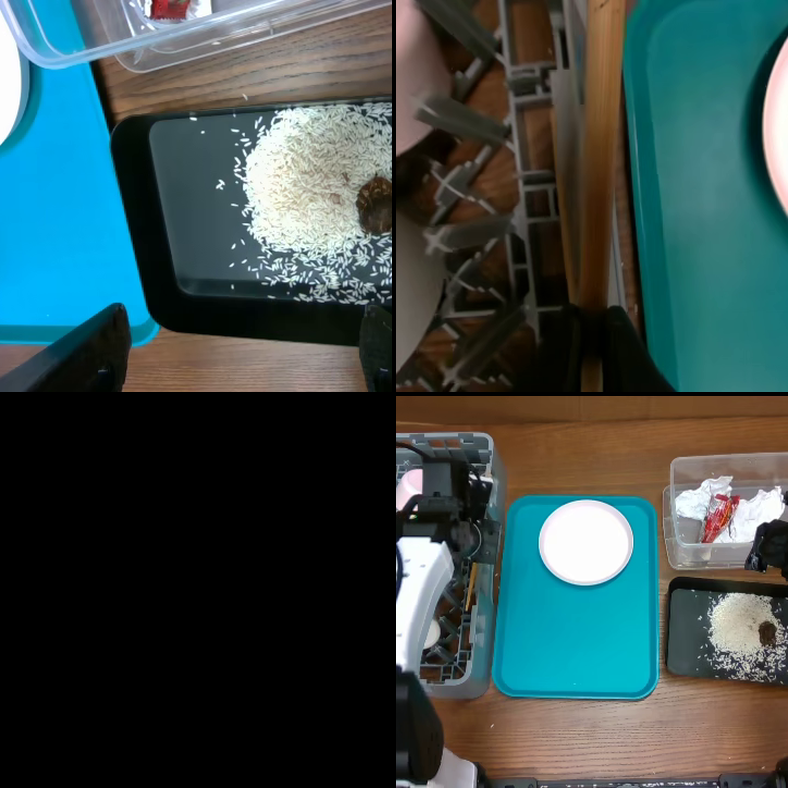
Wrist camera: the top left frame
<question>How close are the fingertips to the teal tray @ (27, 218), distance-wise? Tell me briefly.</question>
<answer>That's about 33.2 cm.</answer>
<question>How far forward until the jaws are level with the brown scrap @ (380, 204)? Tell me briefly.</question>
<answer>About 15.1 cm.</answer>
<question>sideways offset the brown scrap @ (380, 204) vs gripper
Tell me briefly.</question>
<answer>Roughly 9.5 cm right.</answer>
